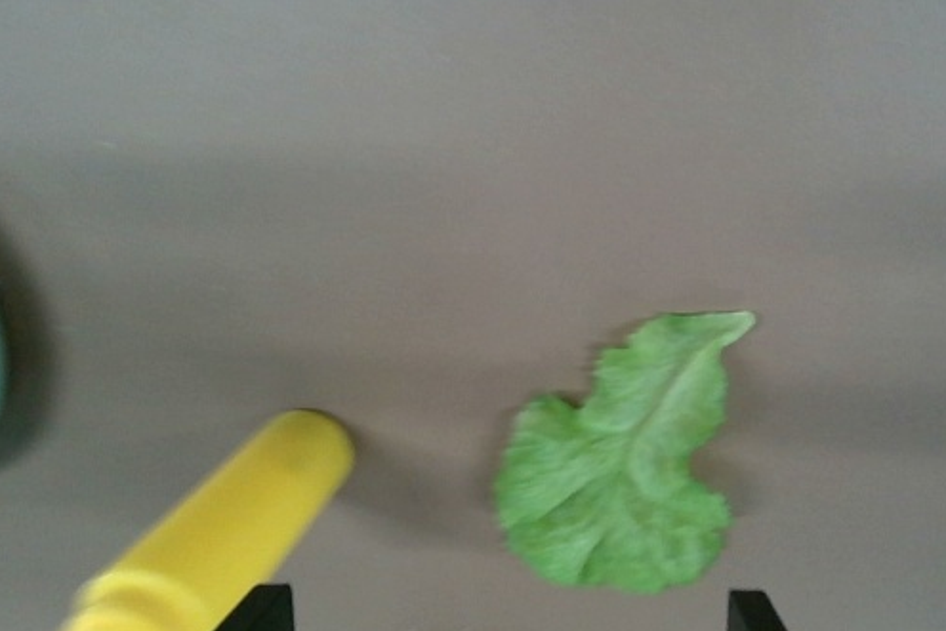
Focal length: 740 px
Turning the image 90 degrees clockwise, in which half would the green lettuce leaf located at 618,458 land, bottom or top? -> bottom
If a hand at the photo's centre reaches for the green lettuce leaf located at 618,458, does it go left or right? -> right
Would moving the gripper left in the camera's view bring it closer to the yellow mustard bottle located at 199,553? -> yes
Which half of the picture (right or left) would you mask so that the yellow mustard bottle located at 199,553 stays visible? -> right
